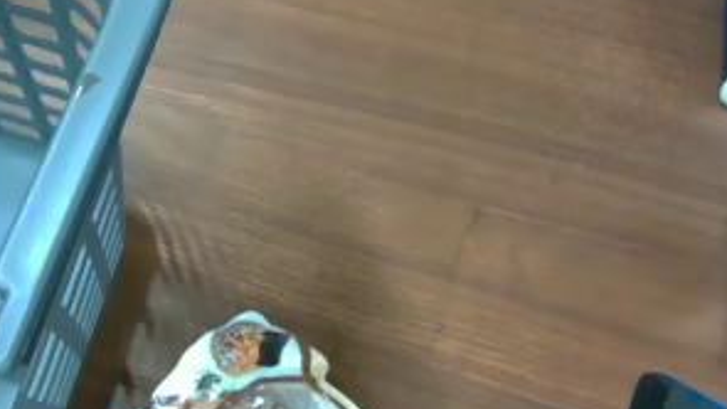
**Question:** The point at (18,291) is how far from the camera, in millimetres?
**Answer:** 190 millimetres

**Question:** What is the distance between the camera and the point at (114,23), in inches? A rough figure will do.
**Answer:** 9 inches

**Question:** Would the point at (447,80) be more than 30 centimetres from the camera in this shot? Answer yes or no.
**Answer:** yes

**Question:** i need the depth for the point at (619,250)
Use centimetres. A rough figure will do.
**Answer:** 53 centimetres

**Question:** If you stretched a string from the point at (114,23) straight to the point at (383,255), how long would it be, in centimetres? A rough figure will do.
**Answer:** 31 centimetres

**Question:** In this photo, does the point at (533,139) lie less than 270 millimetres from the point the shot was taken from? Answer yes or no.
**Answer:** no

